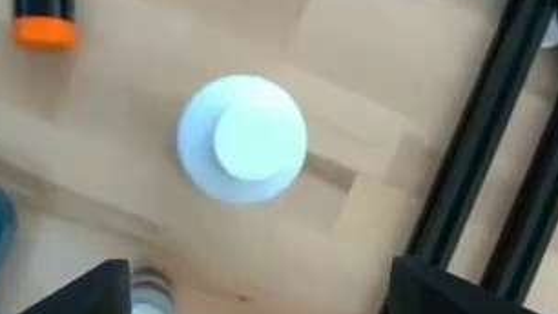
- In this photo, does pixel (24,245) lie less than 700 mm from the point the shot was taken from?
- Yes
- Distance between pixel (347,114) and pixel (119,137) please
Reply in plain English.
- That's roughly 138 mm.
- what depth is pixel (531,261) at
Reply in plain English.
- Estimated at 375 mm.
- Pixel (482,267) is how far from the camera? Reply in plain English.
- It's about 386 mm away.
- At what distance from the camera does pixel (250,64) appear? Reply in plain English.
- Pixel (250,64) sits about 359 mm away.
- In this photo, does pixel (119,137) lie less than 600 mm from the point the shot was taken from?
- Yes
